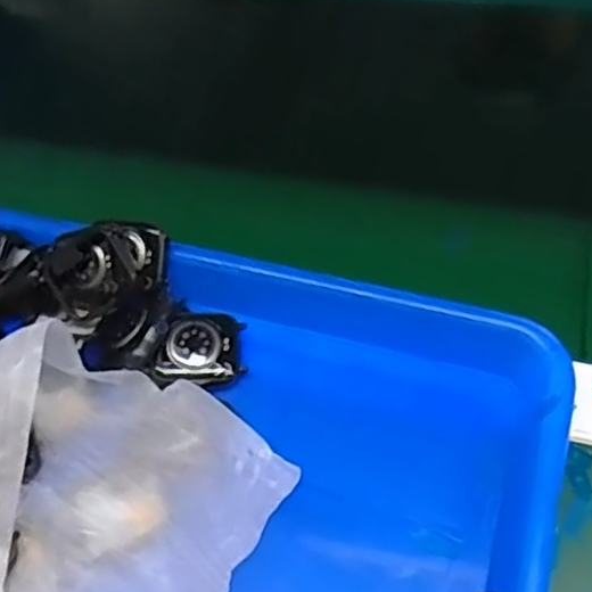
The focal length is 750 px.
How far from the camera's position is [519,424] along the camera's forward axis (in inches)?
12.54

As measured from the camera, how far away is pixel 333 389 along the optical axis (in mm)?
355

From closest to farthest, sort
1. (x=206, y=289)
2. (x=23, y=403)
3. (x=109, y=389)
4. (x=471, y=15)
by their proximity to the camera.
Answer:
1. (x=23, y=403)
2. (x=109, y=389)
3. (x=206, y=289)
4. (x=471, y=15)

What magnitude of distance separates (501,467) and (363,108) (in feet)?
1.996

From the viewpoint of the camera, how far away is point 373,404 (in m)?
0.349

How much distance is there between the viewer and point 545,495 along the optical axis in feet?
0.956

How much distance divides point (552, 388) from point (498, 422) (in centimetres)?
2.8

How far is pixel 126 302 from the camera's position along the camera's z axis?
36.0 centimetres

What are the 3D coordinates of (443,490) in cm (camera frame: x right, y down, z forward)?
(6.4, 8.4, 32.4)

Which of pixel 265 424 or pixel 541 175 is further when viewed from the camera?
pixel 541 175

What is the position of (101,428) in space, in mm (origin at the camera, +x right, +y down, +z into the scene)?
(-85, 58, 332)

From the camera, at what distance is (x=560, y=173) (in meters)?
0.986

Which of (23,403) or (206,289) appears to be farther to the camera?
(206,289)

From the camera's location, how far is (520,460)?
1.023 feet

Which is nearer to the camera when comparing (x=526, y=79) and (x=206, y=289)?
(x=206, y=289)

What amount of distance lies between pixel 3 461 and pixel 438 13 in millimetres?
893

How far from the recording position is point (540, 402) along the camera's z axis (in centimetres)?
31.5

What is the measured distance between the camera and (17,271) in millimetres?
379

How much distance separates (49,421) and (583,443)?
9.37 inches

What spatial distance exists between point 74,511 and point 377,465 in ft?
0.430

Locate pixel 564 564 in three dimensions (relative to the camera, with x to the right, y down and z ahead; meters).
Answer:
(0.108, 0.108, 0.302)

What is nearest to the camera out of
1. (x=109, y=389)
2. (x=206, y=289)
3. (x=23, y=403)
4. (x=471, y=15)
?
(x=23, y=403)

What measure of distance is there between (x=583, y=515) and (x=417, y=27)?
854mm
